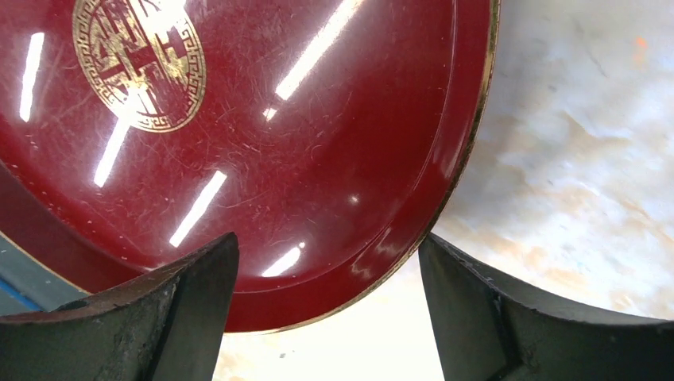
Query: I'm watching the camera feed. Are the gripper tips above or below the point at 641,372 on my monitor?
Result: The gripper tips appear above the point at 641,372 in the picture.
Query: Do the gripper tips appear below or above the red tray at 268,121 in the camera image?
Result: The gripper tips appear below the red tray at 268,121 in the camera image.
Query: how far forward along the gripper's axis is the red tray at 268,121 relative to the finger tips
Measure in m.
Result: Looks like 0.044 m.
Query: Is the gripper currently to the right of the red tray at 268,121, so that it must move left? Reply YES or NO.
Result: YES
